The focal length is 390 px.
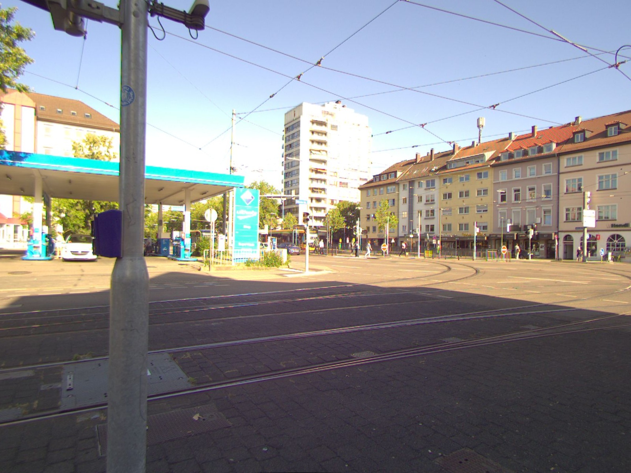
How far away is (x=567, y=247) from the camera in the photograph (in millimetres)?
57551

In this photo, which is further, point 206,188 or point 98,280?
point 206,188

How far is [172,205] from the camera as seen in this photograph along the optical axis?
136 ft

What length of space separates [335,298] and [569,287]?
8395 mm

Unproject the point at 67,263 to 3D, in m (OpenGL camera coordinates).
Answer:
(-11.42, -1.20, -17.40)

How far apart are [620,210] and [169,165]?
5433 cm

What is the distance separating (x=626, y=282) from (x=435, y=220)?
60643 mm

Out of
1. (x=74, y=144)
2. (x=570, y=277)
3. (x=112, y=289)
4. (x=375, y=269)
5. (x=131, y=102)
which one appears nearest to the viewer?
(x=131, y=102)

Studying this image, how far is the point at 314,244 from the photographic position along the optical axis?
46332 mm

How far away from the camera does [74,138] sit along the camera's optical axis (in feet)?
178

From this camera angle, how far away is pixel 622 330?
639 centimetres

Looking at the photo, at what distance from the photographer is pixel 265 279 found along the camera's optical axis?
1405cm

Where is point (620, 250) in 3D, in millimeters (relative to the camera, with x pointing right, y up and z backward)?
(37622, -1726, -49686)

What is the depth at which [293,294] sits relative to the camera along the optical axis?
9.73 m

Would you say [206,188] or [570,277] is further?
[206,188]

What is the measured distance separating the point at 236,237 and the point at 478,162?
57357 millimetres

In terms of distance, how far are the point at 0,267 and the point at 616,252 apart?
61.7 metres

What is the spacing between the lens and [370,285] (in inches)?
473

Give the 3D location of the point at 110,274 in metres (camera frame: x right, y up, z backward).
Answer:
(-7.83, -1.40, -14.46)

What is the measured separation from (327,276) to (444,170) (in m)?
62.0

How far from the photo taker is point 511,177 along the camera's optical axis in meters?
61.9

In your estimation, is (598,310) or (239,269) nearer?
(598,310)

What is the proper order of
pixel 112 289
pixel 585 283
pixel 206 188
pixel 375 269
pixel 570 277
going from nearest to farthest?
pixel 112 289
pixel 585 283
pixel 570 277
pixel 375 269
pixel 206 188
